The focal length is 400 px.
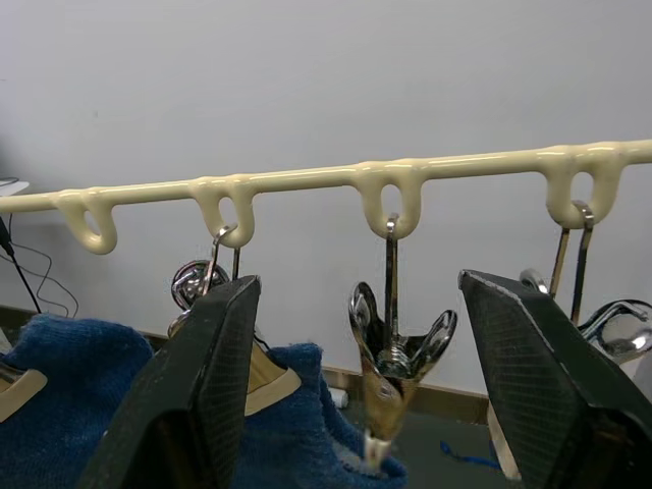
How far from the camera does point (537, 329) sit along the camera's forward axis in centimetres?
7.1

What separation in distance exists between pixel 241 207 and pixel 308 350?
69 millimetres

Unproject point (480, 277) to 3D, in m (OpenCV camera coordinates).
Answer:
(0.040, 0.010, 0.101)

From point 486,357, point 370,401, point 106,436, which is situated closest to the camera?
point 106,436

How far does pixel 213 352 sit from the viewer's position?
0.069m

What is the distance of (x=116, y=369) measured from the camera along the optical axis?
0.153m

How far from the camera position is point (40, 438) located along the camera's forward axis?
143 millimetres

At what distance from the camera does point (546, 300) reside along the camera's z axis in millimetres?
79

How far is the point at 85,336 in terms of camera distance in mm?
145

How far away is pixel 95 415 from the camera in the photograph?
5.89 inches

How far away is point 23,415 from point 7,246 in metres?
0.836

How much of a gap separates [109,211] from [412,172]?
0.107 meters

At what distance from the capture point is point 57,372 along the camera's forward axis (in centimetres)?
14.1

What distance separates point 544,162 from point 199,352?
9.0 centimetres

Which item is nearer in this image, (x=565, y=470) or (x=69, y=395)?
(x=565, y=470)

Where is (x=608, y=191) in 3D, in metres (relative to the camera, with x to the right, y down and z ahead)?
(0.066, -0.011, 0.091)

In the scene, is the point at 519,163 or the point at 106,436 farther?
the point at 519,163

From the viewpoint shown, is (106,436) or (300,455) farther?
(300,455)

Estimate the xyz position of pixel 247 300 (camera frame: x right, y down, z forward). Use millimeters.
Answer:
(-19, 14, 95)

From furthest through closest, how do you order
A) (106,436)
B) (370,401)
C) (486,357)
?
1. (370,401)
2. (486,357)
3. (106,436)

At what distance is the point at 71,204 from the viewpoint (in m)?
0.139

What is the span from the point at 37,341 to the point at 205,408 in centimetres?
11.1

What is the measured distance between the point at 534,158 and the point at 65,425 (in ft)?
0.593
